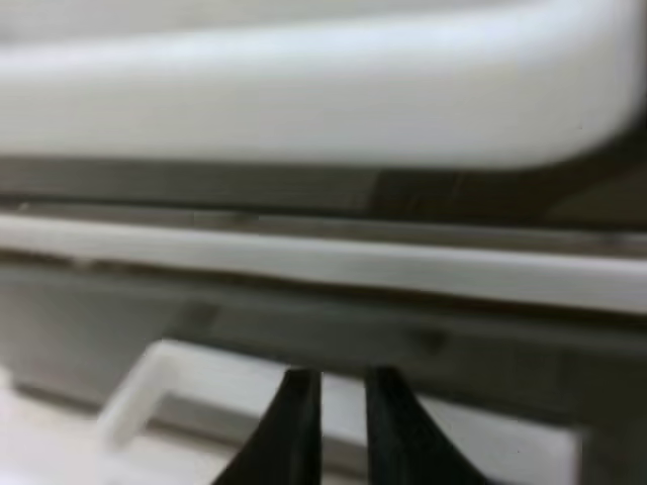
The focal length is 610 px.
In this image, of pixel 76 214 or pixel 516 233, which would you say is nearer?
pixel 516 233

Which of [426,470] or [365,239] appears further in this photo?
[365,239]

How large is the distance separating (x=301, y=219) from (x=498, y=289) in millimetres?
44

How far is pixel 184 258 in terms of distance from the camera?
0.148 m

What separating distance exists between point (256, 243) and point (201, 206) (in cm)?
1.9

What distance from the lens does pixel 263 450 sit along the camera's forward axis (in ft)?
0.287

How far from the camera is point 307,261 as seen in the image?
0.133 metres

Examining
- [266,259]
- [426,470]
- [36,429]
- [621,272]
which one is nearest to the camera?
[426,470]

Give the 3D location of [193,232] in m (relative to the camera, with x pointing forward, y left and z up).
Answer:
(0.142, 0.030, 0.002)

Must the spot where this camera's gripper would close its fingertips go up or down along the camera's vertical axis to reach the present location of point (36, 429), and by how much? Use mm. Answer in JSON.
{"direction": "down", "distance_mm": 38}

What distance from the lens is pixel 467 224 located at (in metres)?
0.120

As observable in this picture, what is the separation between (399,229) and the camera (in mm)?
124

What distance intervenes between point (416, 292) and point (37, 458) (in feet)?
0.539

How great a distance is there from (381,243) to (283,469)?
54 millimetres

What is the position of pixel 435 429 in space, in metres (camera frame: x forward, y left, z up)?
(0.092, -0.016, -0.028)

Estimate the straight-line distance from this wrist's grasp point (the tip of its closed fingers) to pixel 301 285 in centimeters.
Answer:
2.9

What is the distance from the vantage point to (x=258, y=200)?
0.446 ft

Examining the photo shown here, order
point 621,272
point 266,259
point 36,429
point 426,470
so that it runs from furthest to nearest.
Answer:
point 36,429 > point 266,259 > point 621,272 > point 426,470

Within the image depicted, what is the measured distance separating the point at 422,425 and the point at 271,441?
0.074 feet

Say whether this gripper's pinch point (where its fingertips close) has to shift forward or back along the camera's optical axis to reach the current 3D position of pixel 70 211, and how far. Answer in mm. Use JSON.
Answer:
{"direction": "forward", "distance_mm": 39}

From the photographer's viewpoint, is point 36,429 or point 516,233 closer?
point 516,233

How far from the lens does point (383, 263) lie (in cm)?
12.5

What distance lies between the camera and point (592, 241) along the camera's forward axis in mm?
111

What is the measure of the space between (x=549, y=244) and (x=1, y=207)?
0.464ft

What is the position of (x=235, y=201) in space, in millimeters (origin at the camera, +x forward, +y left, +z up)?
(139, 21, 9)

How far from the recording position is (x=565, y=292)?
0.375 ft

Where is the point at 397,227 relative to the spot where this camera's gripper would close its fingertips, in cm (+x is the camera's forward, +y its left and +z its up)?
(0.5, -1.2, 3.3)
